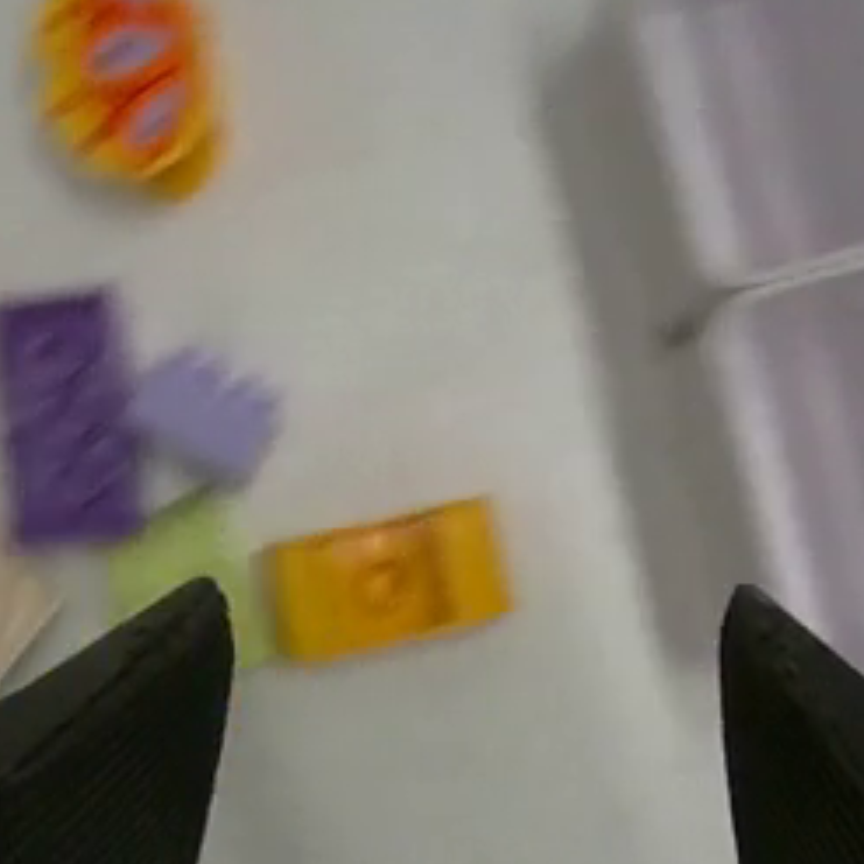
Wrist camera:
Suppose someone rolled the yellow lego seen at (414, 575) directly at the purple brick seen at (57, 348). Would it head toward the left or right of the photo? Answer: Left.
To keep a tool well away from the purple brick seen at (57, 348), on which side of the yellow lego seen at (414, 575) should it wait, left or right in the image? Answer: Right.
